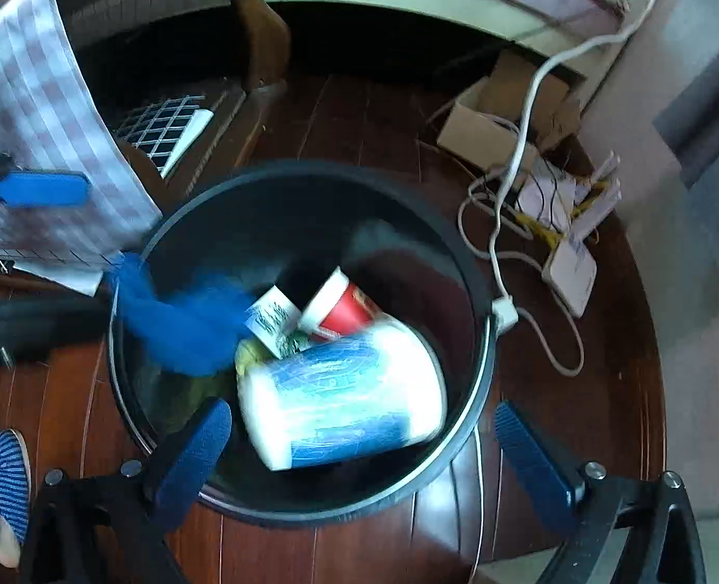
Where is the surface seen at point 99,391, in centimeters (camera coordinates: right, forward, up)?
(-38.5, 34.0, -14.0)

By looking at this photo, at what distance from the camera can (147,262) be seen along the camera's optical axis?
0.599 feet

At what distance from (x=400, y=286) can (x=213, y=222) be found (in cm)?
16.7

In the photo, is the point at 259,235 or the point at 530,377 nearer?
the point at 259,235

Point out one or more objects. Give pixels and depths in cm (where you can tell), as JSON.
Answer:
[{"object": "round black trash bin", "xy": [477, 377], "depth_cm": 16.6}, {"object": "blue-patterned paper cup", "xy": [343, 408], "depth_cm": 13.0}, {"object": "red paper cup", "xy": [340, 309], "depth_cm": 28.4}, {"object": "router", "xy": [568, 267], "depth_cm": 47.5}, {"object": "small white carton", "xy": [272, 317], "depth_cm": 33.4}, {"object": "checked tablecloth", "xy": [35, 100]}]

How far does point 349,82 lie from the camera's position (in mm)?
718

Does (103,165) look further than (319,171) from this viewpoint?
No

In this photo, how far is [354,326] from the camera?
11.31 inches

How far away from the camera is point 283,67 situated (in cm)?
52.1

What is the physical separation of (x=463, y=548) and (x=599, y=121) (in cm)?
93.1

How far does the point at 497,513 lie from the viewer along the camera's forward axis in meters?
0.332

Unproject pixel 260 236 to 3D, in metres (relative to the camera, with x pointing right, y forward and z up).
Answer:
(-0.089, 0.278, 0.051)

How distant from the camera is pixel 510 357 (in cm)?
43.4

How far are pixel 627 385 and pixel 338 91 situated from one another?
2.988 feet

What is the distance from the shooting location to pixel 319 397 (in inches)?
5.12

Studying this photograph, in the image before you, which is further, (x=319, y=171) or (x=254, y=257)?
(x=254, y=257)

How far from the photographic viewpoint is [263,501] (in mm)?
130

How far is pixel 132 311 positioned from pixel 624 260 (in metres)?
0.769
